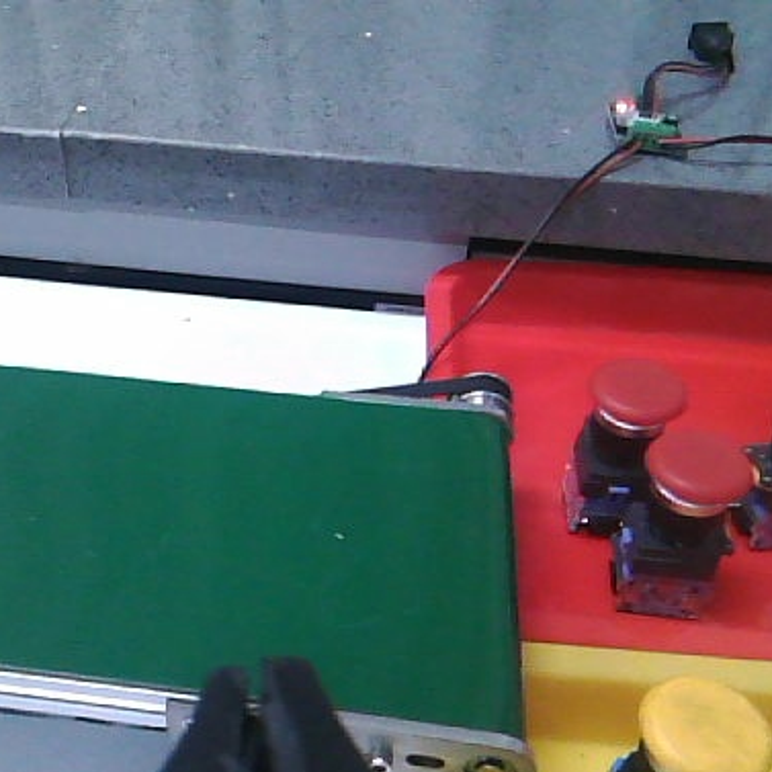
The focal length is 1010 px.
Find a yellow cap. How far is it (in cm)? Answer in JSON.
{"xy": [709, 742], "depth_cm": 29.2}
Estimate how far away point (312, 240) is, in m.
0.563
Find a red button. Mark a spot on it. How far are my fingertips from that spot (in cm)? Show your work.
Where the fingertips would meet: pixel (275, 744), depth ≈ 11.7 cm
Red button: pixel (639, 394), depth ≈ 41.0 cm
Forward = object depth - fingertip depth = 41.0 - 11.7 = 29.3 cm
Right of the fingertips ≈ 15.5 cm
Down from the fingertips ≈ -6.2 cm
Distance = √(forward² + right² + down²) = √(29.3² + 15.5² + (-6.2)²) = 33.7 cm
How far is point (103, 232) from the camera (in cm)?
57.9
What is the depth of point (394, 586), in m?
0.346
